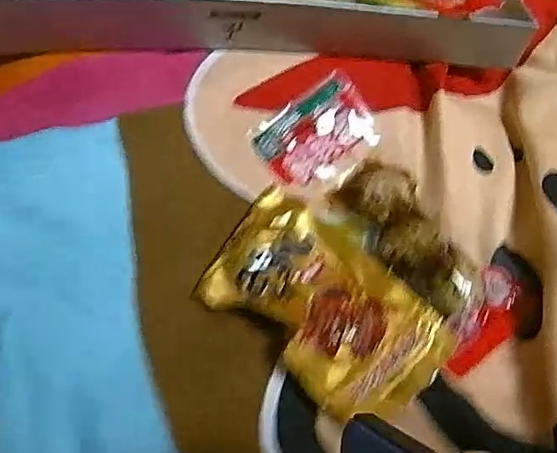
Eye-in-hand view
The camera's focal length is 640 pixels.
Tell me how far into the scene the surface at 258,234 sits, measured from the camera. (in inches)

10.1 inches

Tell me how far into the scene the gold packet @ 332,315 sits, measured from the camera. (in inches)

9.5 inches

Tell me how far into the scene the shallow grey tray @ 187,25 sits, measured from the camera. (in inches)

10.6 inches

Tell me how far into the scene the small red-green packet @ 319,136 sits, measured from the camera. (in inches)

11.5 inches

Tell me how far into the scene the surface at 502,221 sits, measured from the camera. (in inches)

11.9 inches

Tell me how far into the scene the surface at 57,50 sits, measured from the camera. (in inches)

10.4 inches

